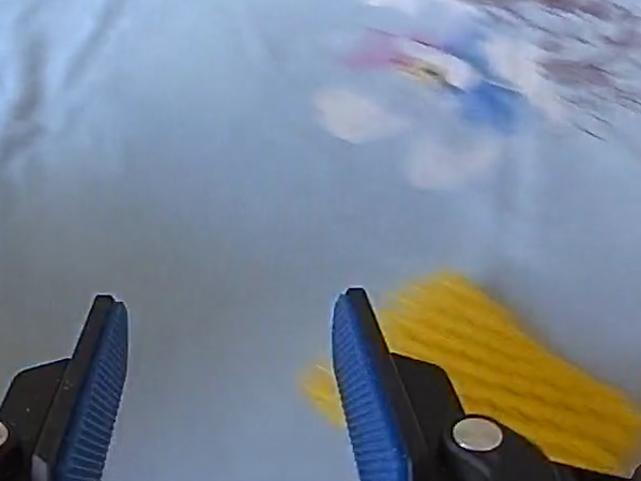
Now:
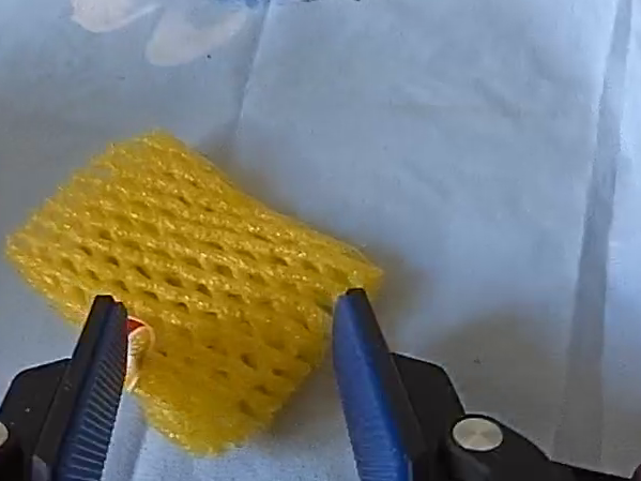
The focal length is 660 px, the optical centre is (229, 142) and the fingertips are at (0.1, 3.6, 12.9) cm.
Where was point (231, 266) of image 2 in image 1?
[533, 413]
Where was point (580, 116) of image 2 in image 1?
out of view
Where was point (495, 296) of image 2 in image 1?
out of view
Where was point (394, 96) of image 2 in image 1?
out of view
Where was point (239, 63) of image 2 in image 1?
[499, 196]
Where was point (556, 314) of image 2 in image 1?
out of view
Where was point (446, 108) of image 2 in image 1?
out of view
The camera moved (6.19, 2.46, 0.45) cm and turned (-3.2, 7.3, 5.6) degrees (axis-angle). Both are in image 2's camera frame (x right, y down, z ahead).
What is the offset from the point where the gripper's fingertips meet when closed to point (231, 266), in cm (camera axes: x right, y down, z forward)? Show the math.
Same point in image 1: (533, 413)
Lens distortion: too large to triangulate
Depth: about 14.9 cm
Right of the camera = (x - centre x) * depth / focal length = (231 - 229) * 14.9 / 660 = 0.0 cm
Down from the camera = (y - centre y) * depth / focal length = (266 - 142) * 14.9 / 660 = 2.8 cm
From the fingertips = (right, down, depth) - fingertips = (0.0, 2.8, 14.9) - (0.1, 3.6, 12.9) = (-0.1, -0.8, 2.0) cm
If I closed now, would that point be between the fingertips? no
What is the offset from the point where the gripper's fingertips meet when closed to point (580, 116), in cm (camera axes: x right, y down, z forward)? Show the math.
Same point in image 1: out of view, so can't triangulate
Depth: about 17.3 cm
Right of the camera: about 10.2 cm
Down from the camera: about -0.8 cm
From the fingertips = (right, down, depth) - fingertips = (10.2, -0.8, 17.3) - (0.1, 3.6, 12.9) = (10.1, -4.4, 4.4) cm
If I closed now, would that point be between the fingertips? no
